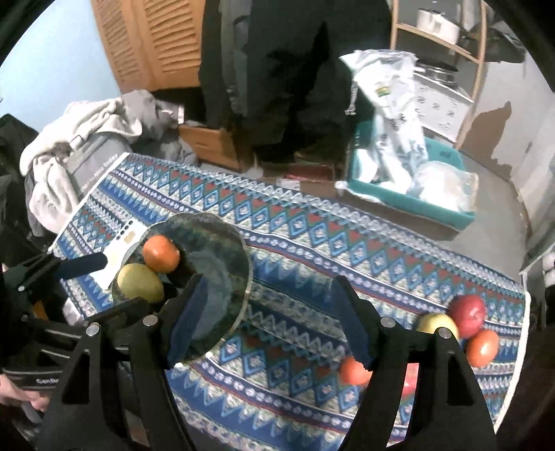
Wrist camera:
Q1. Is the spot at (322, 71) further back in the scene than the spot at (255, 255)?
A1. Yes.

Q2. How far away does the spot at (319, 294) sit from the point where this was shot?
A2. 27.7 centimetres.

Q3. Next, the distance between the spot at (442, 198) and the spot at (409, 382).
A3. 41.1 centimetres.

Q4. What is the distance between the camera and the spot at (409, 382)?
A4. 16.1 centimetres.

